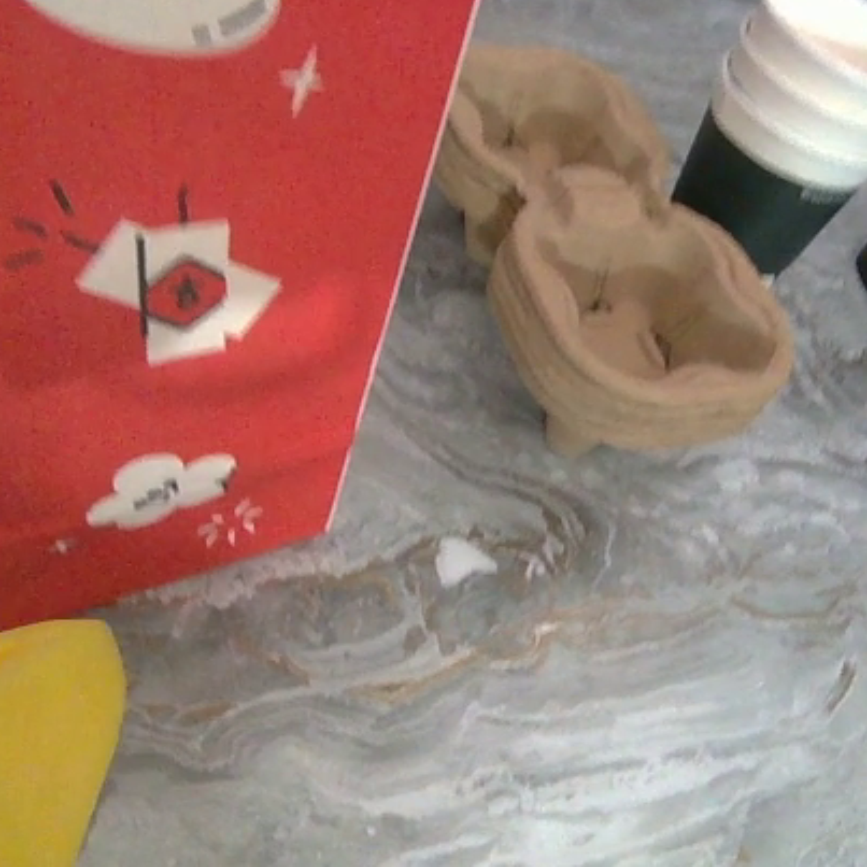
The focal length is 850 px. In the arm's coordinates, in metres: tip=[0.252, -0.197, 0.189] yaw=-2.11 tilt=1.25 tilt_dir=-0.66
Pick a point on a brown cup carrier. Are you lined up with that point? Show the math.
Brown cup carrier: pixel (534, 108)
Going straight down, the gripper lands: below the picture
Error right in the picture ≈ 0.038 m
Error up in the picture ≈ 0.338 m
Picture right, in the arm's axes = (cos(yaw), sin(yaw)) = (cos(-2.11), sin(-2.11)) = (-0.513, -0.858)
Picture up, in the arm's axes = (-sin(yaw), cos(yaw)) = (0.858, -0.513)
Move = error right × picture right + error up × picture up = 0.038 × (-0.513, -0.858) + 0.338 × (0.858, -0.513) = (0.271, -0.206) m
New position = tip + move = (0.252, -0.197) + (0.271, -0.206) = (0.523, -0.403) m
Length of the move = √(0.271² + (-0.206)²) = 0.340 m
Lined up (within 0.02 m)? 0.340 ≥ 0.02, so no
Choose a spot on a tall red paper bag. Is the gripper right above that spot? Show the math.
Tall red paper bag: pixel (147, 65)
Going straight down, the gripper lands: below the picture
Error right in the picture ≈ -0.067 m
Error up in the picture ≈ 0.085 m
Picture right, in the arm's axes = (cos(yaw), sin(yaw)) = (cos(-2.11), sin(-2.11)) = (-0.513, -0.858)
Picture up, in the arm's axes = (-sin(yaw), cos(yaw)) = (0.858, -0.513)
Move = error right × picture right + error up × picture up = -0.067 × (-0.513, -0.858) + 0.085 × (0.858, -0.513) = (0.107, 0.014) m
New position = tip + move = (0.252, -0.197) + (0.107, 0.014) = (0.359, -0.183) m
Length of the move = √(0.107² + 0.014²) = 0.108 m
Lined up (within 0.02 m)? 0.108 ≥ 0.02, so no
